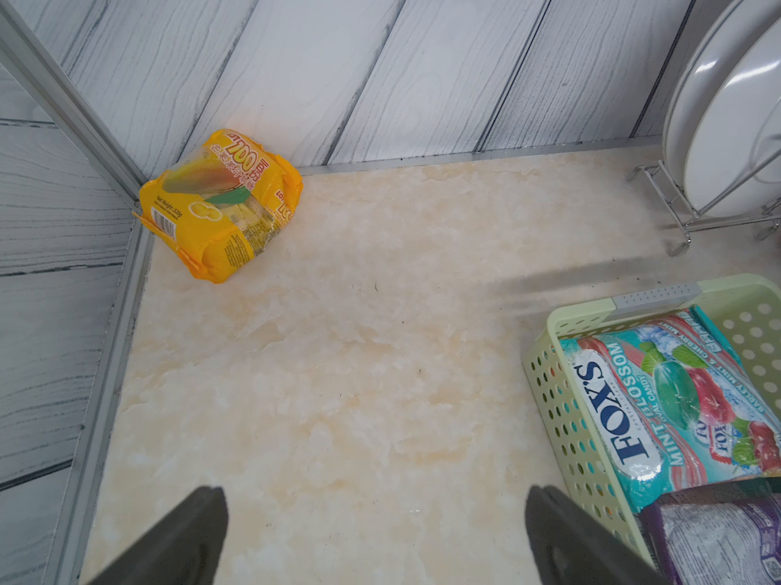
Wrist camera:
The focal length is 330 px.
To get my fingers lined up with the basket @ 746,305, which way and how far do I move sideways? Right 355mm
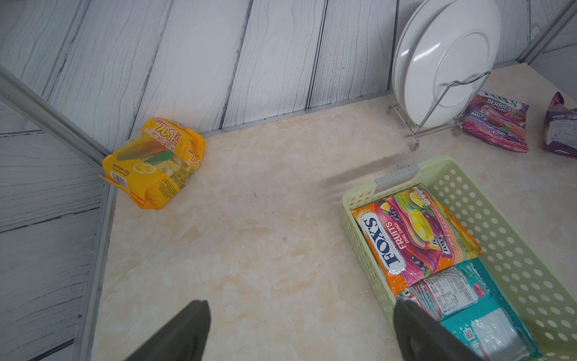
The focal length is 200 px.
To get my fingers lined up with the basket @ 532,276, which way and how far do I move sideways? Right 312mm
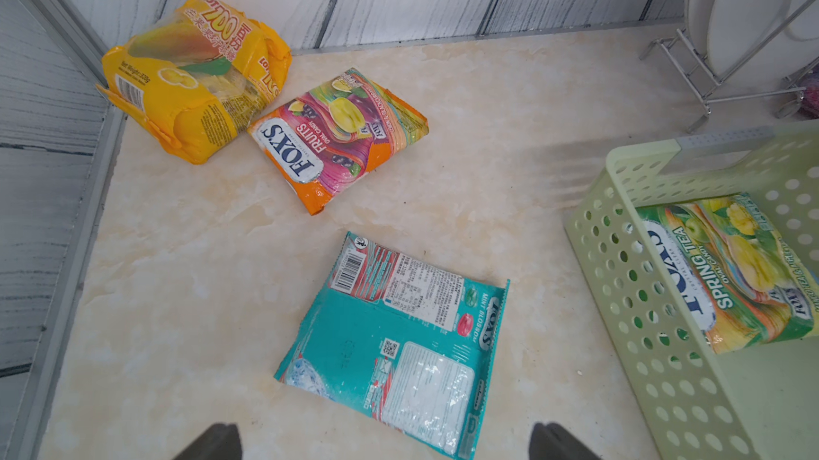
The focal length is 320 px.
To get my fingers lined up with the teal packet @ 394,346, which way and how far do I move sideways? Right 15mm
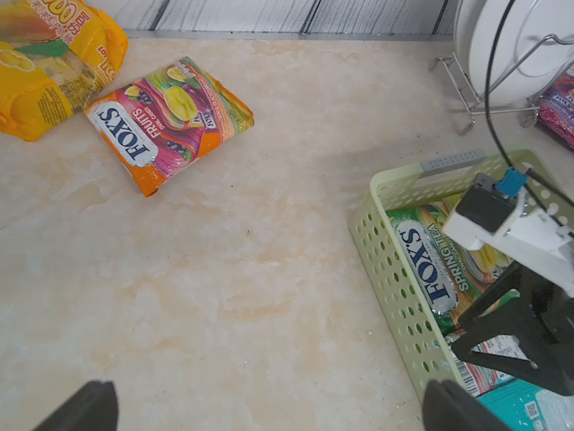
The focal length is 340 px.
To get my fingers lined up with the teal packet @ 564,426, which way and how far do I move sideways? Right 275mm
